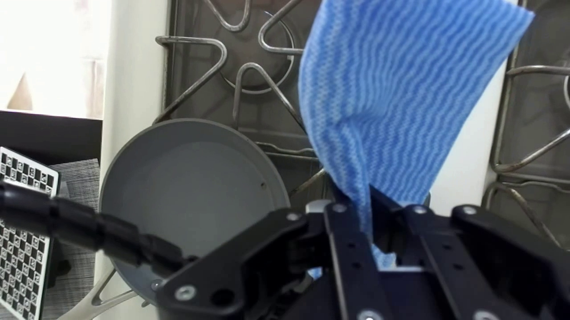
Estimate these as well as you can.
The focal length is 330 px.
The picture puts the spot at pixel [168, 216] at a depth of 38.3 cm.
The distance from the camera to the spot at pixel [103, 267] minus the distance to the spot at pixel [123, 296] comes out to 6.8 cm.
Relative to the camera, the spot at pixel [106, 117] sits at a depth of 41.2 cm.
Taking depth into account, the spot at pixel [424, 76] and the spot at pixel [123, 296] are 36.5 cm apart.
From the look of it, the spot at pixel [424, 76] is 14.8 cm from the camera.
